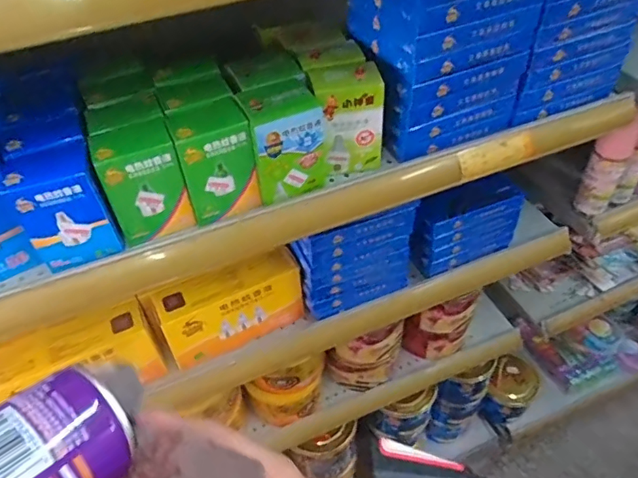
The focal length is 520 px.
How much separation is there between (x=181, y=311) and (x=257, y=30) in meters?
0.337

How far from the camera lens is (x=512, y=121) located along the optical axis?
573mm

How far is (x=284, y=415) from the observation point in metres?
0.904

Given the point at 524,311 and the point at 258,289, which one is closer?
the point at 258,289

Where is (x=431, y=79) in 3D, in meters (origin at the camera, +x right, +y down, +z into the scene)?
(0.105, -0.150, 0.483)

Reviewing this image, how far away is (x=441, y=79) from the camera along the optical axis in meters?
0.487

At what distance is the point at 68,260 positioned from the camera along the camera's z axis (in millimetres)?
460

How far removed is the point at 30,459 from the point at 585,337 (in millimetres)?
1404

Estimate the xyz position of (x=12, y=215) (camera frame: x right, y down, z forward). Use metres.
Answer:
(-0.252, -0.019, 0.415)

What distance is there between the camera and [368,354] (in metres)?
0.868

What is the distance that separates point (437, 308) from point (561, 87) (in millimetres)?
421

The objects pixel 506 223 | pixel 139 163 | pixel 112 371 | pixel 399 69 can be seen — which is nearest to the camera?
pixel 112 371

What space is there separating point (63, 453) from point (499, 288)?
3.186 ft

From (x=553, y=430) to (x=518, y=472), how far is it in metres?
0.147

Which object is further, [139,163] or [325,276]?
[325,276]

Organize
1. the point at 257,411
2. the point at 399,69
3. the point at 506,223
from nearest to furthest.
1. the point at 399,69
2. the point at 506,223
3. the point at 257,411

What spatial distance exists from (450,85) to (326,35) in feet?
0.497

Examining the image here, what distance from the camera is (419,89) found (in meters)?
0.486

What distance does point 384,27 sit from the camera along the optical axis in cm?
47.8

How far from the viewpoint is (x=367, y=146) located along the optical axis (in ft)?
1.723

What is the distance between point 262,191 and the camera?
0.497m

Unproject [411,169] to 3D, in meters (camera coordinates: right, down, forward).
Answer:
(0.097, -0.074, 0.547)

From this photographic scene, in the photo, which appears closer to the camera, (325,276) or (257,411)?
(325,276)
